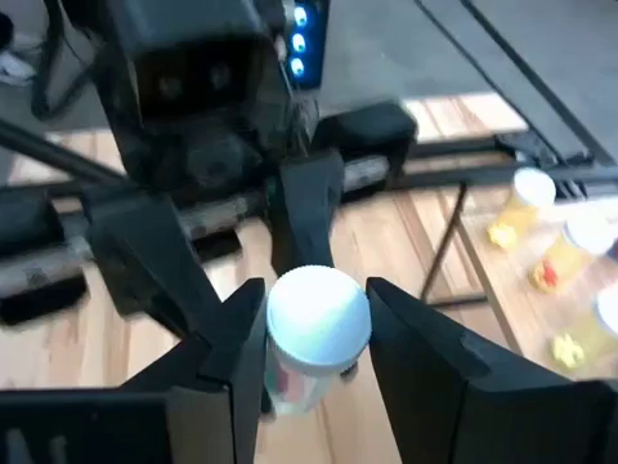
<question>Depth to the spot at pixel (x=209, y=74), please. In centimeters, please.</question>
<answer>13.4 cm</answer>
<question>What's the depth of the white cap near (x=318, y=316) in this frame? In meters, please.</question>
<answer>0.100 m</answer>
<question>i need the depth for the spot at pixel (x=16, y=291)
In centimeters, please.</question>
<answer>14.1 cm</answer>
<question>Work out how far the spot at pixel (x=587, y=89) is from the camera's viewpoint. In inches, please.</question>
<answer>85.6 in</answer>
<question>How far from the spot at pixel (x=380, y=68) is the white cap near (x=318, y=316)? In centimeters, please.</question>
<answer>234.4 cm</answer>
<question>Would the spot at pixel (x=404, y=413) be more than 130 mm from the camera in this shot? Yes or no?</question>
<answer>no</answer>
